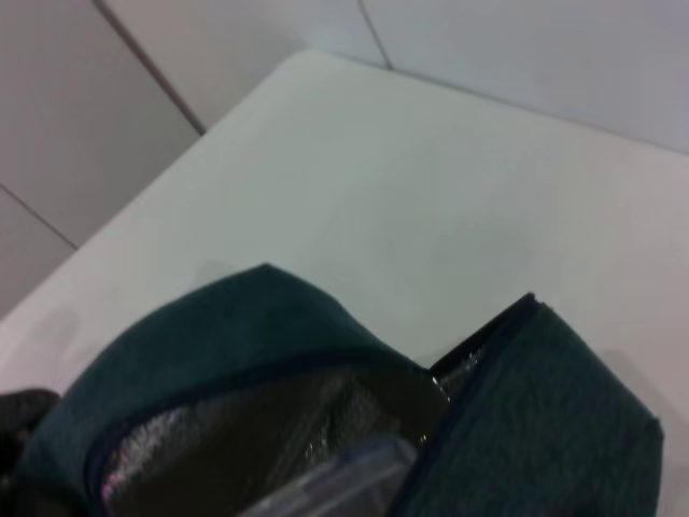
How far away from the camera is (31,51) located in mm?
1041

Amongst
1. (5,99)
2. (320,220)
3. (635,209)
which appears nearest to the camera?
(635,209)

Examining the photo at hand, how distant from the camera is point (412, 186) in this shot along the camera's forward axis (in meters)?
0.518

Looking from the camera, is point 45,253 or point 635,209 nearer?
point 635,209

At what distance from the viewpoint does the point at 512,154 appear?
0.483m

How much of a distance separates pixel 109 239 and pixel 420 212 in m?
0.362

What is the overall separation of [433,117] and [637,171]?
19.3 cm

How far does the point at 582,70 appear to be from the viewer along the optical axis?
41.3 centimetres

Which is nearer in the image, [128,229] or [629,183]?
[629,183]

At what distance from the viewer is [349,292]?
1.576ft

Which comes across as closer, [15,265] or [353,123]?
[353,123]

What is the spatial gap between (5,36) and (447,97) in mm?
788

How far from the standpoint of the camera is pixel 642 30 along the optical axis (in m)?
0.349

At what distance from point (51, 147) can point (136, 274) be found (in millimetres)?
631

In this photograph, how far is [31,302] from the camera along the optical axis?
2.221 feet

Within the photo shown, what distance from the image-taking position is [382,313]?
453 mm

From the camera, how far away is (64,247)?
1230 mm

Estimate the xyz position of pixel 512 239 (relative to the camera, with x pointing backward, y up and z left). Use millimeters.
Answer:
(-438, 14, -108)

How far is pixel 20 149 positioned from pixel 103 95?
16.4 cm

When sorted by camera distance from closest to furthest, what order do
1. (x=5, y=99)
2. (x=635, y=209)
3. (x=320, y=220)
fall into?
1. (x=635, y=209)
2. (x=320, y=220)
3. (x=5, y=99)

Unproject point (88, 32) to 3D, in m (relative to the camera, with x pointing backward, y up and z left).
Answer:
(-1.074, 0.371, 0.429)

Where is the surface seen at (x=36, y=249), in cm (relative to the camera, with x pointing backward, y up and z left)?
(-120.4, 2.0, 57.7)

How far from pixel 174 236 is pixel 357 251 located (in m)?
0.222
